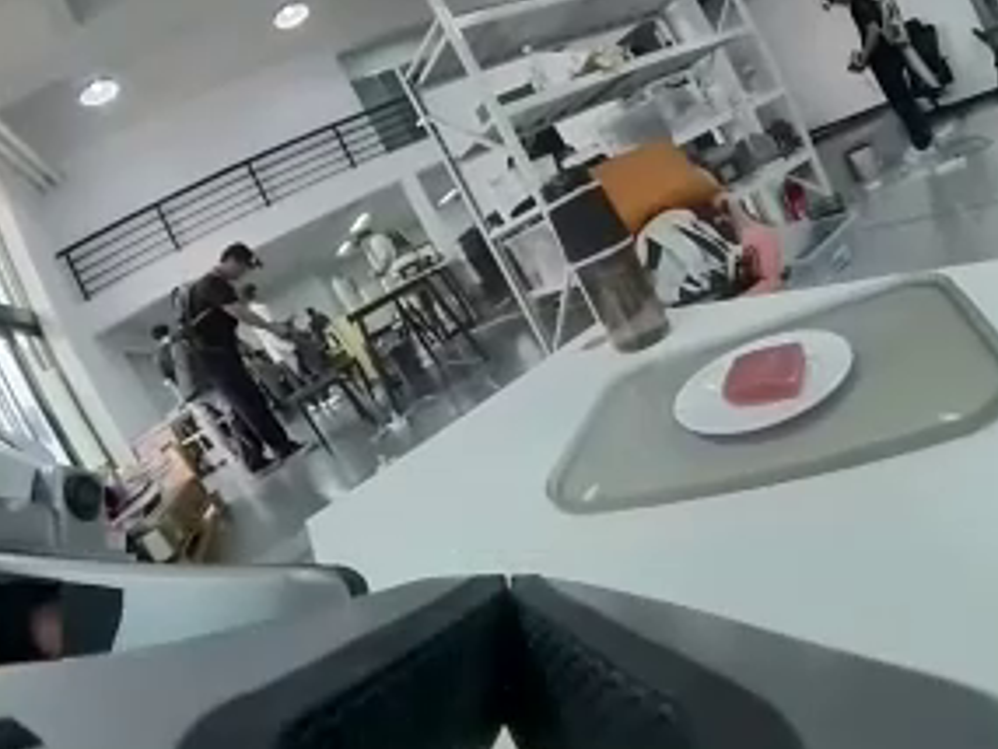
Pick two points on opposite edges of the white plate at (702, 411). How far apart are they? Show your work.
Physical span ~ 16.0 cm
Edge pixels: (673, 413), (852, 353)
Apparent span = sqrt((852 - 673)**2 + (413 - 353)**2) = 189 px
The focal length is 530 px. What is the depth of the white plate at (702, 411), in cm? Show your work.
Distance from the camera = focal length * physical span / apparent span = 530 * 16.0 / 189 = 44.9 cm
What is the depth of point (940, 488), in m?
0.235
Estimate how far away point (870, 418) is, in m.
0.313
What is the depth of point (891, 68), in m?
3.675
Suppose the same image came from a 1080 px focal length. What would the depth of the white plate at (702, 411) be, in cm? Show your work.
Distance from the camera = focal length * physical span / apparent span = 1080 * 16.0 / 189 = 91.4 cm
